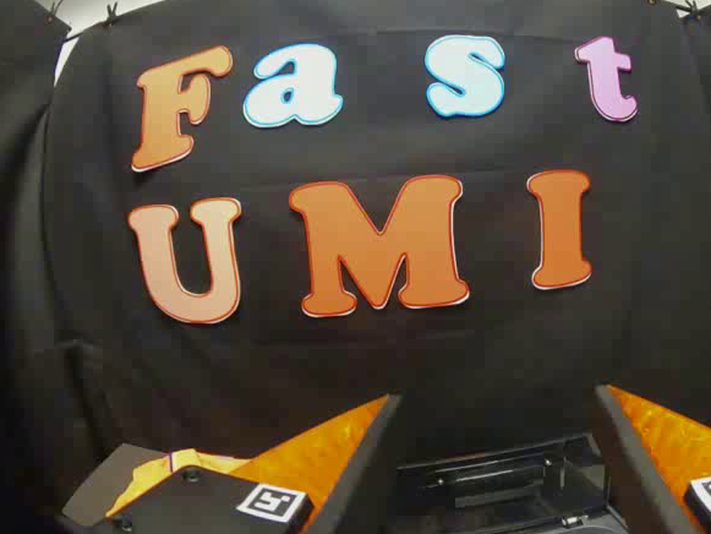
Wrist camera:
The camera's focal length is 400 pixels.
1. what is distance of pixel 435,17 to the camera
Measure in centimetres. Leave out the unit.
77.3
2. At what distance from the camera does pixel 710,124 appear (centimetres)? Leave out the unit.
74.1
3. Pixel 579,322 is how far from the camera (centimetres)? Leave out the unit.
82.8
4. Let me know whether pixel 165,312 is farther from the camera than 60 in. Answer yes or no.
no
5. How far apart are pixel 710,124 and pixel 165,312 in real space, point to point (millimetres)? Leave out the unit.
1643
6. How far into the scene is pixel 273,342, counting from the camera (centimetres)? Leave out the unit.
87.5
